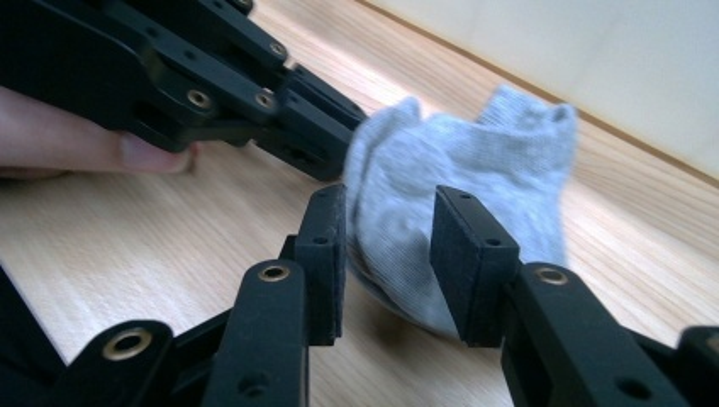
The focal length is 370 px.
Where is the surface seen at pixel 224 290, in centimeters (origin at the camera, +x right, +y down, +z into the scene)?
(-4.7, 3.0, 12.9)

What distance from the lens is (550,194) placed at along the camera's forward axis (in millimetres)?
107

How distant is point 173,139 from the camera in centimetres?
10.6

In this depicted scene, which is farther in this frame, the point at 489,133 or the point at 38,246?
the point at 38,246

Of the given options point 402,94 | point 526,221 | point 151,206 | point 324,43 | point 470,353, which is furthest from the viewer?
point 324,43

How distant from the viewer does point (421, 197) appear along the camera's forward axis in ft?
0.367

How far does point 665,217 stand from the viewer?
0.151 meters

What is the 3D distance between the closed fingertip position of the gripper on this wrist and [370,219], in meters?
0.011

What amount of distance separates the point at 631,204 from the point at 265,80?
0.158 m

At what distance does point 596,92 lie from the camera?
0.165m

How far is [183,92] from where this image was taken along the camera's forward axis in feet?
0.326

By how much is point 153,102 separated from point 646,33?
0.172 meters

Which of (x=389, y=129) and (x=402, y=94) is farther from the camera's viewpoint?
(x=402, y=94)

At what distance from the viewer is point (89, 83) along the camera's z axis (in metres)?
0.092

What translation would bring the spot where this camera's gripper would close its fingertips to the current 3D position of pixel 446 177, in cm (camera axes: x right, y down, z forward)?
(1.8, -1.7, 0.1)

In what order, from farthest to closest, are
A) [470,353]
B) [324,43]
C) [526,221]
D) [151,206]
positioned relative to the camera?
[324,43] → [151,206] → [470,353] → [526,221]

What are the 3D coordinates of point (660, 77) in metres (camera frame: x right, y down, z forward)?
(0.120, -0.050, 0.145)

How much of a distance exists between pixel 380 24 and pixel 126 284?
18.6cm

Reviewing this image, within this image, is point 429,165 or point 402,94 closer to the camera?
point 429,165

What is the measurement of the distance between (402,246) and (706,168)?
0.151 metres

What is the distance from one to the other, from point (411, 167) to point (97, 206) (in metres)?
0.125

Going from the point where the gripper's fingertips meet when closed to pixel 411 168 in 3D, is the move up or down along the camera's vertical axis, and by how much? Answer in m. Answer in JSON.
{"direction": "up", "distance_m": 0.019}

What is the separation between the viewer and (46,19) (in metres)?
0.080

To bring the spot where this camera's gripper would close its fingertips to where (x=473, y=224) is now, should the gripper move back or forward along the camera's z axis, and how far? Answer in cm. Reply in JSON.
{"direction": "back", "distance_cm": 3.5}

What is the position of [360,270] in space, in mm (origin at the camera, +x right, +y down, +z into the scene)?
(1, 20, 109)

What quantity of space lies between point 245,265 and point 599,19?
0.550ft

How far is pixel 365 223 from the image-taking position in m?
0.103
